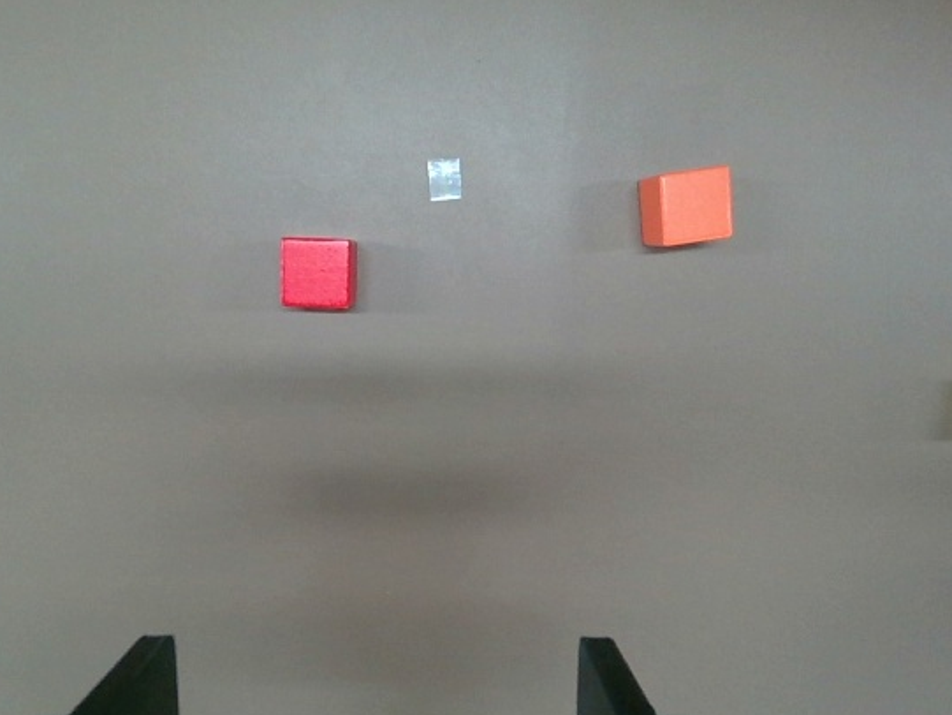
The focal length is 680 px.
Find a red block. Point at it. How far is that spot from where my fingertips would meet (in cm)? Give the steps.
Where the fingertips would meet: pixel (379, 653), depth ≈ 16.4 cm
Red block: pixel (317, 265), depth ≈ 47.5 cm
Ahead = object depth − fingertip depth = 47.5 − 16.4 = 31.1 cm
Right of the fingertips ≈ -6.3 cm
Down from the fingertips ≈ -15.3 cm
Straight-line distance = √(ahead² + right² + down²) = √(31.1² + (-6.3)² + (-15.3)²) = 35.2 cm
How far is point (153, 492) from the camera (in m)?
0.568
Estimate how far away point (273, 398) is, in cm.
55.0
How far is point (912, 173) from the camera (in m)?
0.511
